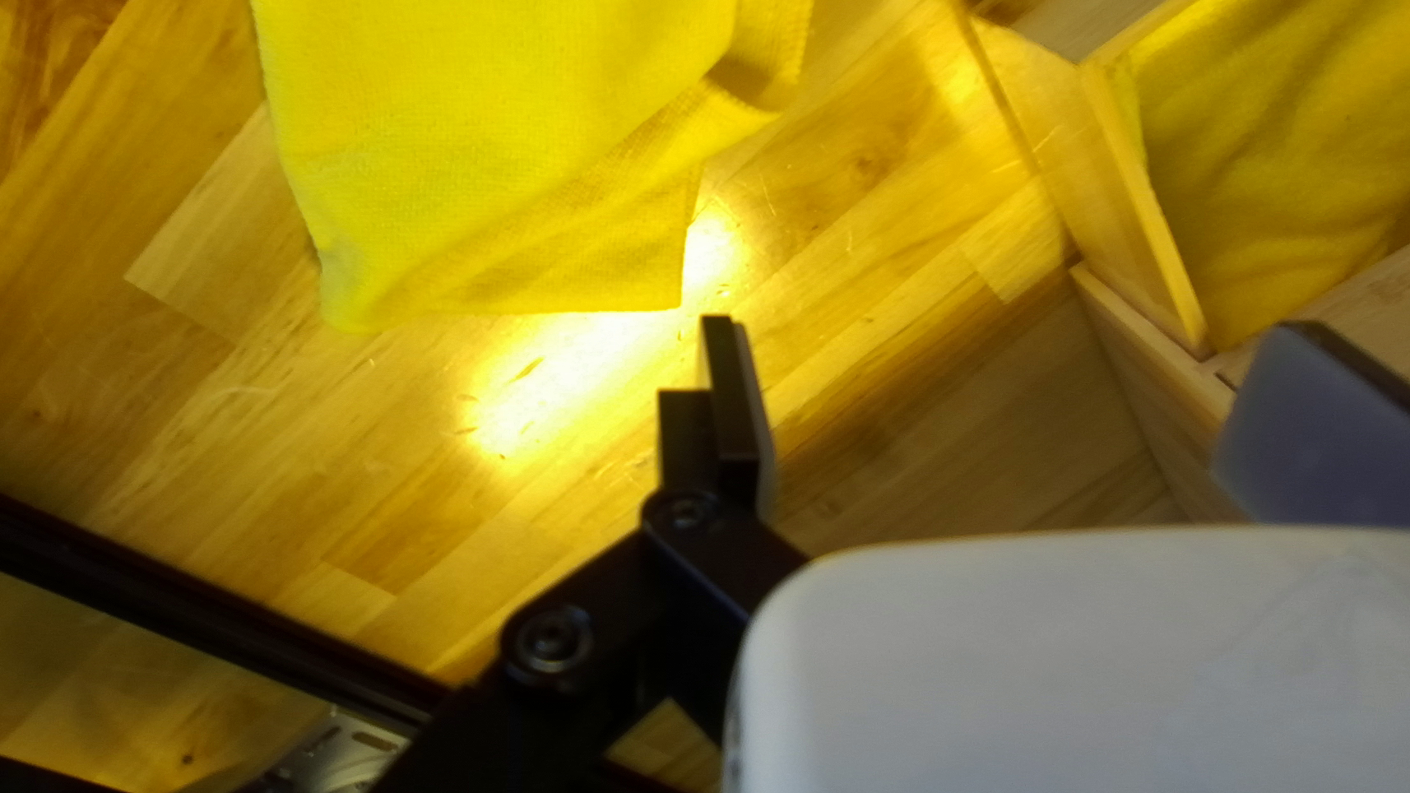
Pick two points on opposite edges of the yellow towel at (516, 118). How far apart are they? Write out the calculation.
True size ≈ 14.9 cm
Opposite edges: (272, 118), (771, 118)
Size in pixels = 771 - 272 = 499 px
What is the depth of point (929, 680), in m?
0.066
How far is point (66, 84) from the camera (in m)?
0.277
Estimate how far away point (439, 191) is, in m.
0.250
